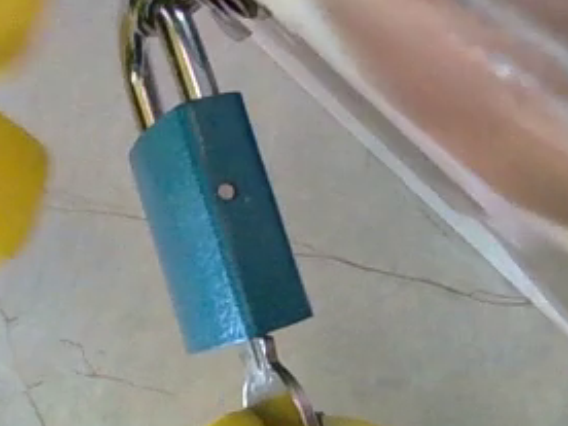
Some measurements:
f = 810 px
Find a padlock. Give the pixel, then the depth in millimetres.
column 219, row 219, 87 mm

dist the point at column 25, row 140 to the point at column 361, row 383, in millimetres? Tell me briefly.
Around 58 mm, point to point.

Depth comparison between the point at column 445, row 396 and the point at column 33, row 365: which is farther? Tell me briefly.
the point at column 33, row 365

